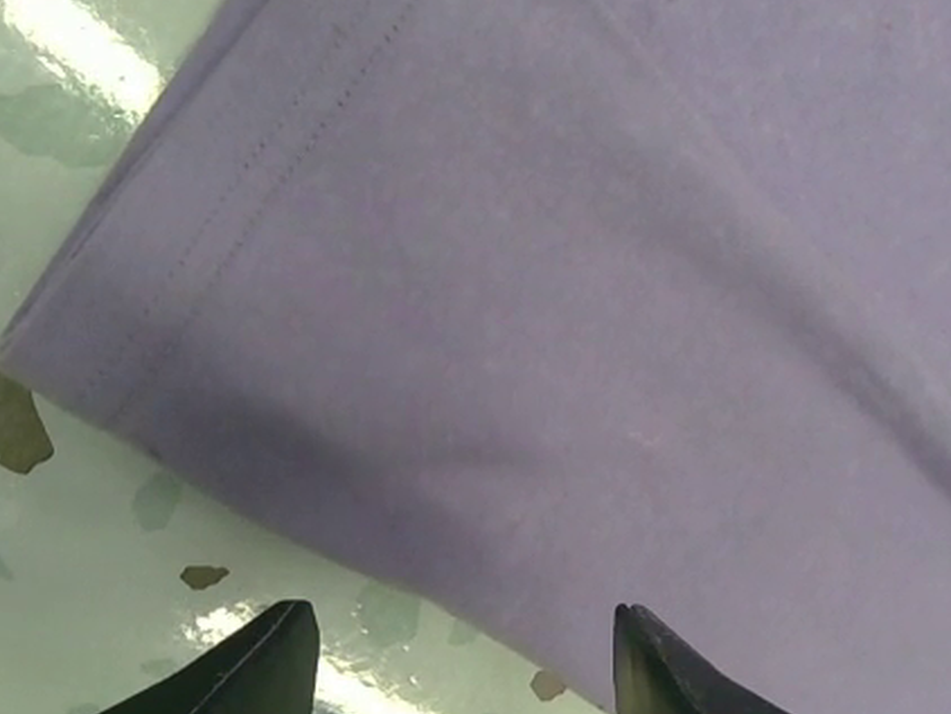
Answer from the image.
forward end effector travel left to the purple cloth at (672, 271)	85 millimeters
the purple cloth left or right of hand	right
